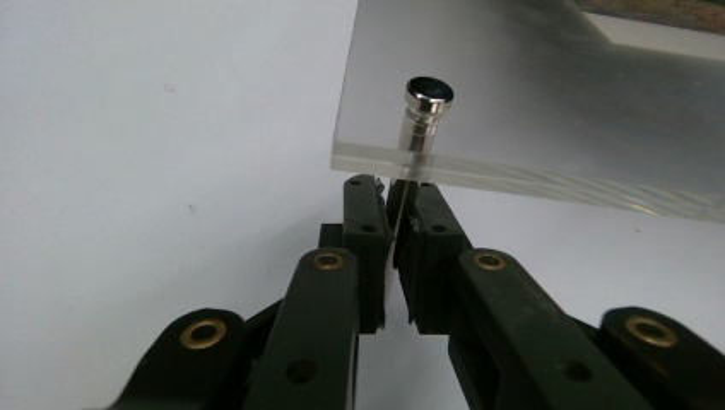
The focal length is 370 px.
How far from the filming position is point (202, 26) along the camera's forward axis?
0.180m

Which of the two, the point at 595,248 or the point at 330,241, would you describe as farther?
the point at 595,248

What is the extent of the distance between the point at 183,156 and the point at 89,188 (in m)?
0.032

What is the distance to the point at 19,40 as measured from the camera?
161 millimetres

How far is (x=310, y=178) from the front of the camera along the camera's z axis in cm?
13.9

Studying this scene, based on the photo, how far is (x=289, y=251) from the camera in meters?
0.122

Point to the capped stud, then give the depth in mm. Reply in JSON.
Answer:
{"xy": [430, 91], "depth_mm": 79}

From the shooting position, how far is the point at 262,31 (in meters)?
0.183

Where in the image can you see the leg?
(409, 168)

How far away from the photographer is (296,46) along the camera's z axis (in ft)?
0.591

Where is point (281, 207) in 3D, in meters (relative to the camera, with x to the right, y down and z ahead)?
(-0.029, 0.001, 0.131)

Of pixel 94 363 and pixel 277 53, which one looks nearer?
pixel 94 363

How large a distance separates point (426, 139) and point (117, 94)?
5.41 inches

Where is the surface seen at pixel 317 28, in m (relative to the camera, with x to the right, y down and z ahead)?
(-0.023, -0.091, 0.190)

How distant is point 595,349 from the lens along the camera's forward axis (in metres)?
0.051

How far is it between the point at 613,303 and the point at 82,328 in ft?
0.540

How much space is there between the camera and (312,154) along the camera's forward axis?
0.145m
